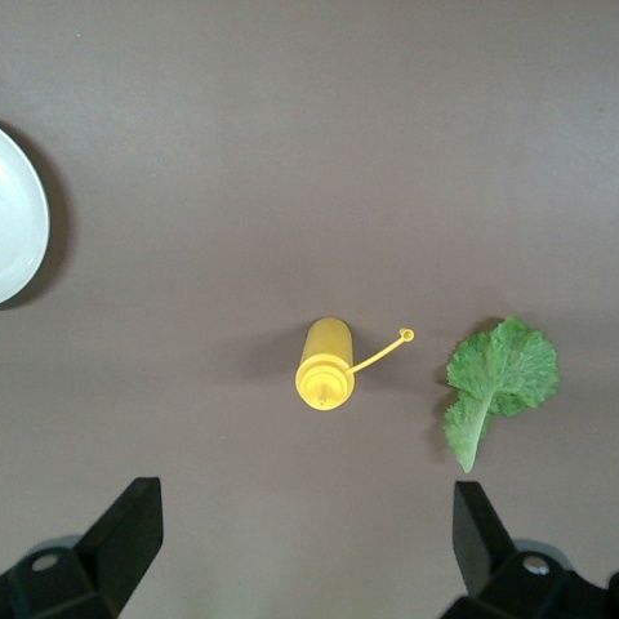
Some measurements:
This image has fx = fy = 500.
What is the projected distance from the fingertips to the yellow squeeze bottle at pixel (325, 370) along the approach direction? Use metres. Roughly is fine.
Roughly 0.23 metres.
